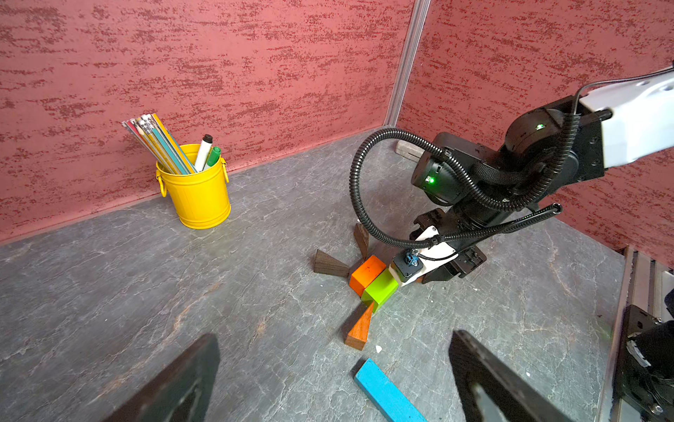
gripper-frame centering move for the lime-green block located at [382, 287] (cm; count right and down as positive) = (7.6, 18.3)
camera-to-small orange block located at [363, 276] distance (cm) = 38.3
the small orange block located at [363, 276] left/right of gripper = right
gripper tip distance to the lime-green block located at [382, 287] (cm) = 29.5
